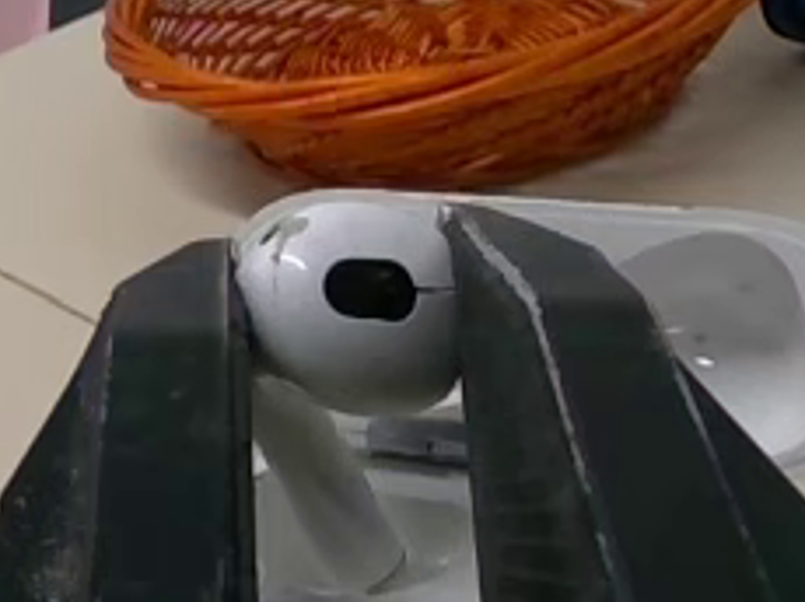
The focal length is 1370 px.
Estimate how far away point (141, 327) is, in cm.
8.0
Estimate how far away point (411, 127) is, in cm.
46.5
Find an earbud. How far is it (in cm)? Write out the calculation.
Pixel: (344, 281)
Endpoints: (344, 201), (344, 411)
Span in pixels = 411 - 201 = 210 px
Actual span ≈ 1.5 cm
Depth = focal length * actual span / span in pixels = 1370 * 1.5 / 210 = 9.8 cm
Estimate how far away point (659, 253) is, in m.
0.101
